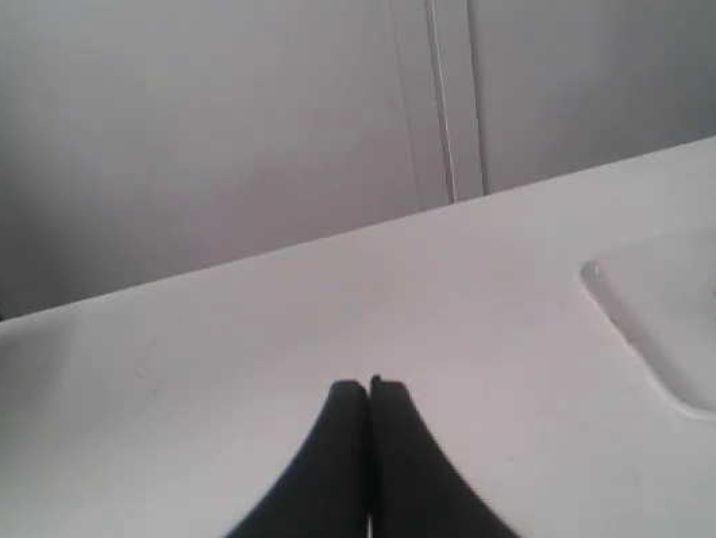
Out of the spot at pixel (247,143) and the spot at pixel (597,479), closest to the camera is the spot at pixel (597,479).
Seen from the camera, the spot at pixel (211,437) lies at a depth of 49 cm.
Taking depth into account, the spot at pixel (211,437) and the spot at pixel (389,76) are 66 cm apart.
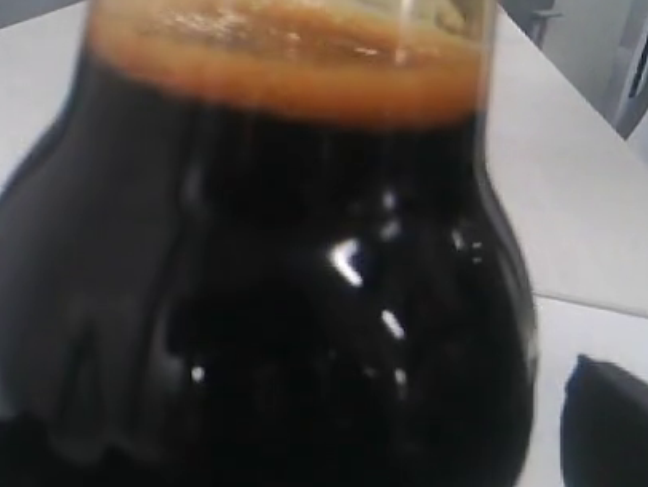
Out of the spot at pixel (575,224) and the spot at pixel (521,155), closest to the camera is the spot at pixel (575,224).
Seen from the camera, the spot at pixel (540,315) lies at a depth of 44 cm.
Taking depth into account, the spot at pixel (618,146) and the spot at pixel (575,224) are 26 cm apart.
